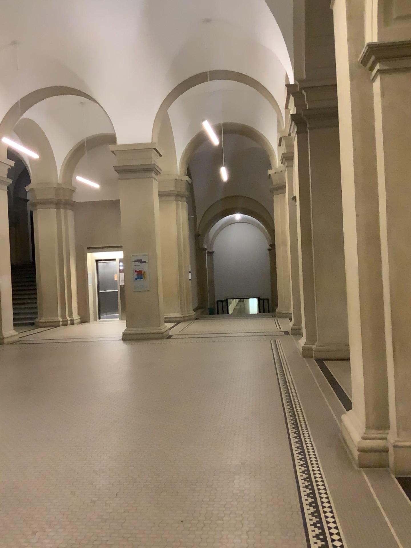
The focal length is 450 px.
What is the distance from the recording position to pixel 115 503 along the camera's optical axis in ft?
10.2

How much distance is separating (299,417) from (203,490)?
1.65 metres

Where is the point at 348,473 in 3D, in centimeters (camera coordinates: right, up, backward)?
(108, -153, -338)

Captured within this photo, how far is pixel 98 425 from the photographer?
466 cm

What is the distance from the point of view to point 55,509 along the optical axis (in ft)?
10.0

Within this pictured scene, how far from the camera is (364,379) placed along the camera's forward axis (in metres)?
3.63

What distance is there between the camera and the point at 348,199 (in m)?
3.68

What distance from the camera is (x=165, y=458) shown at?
3.81 meters

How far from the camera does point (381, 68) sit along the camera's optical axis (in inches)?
135

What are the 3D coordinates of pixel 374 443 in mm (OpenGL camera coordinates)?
(1320, -1360, -3527)

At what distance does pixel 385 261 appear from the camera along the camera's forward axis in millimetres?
3516

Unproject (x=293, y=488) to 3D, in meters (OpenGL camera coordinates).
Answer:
(0.62, -1.55, -3.19)

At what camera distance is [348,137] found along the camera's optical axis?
12.1ft

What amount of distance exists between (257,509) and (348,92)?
10.5ft

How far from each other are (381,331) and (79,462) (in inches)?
106
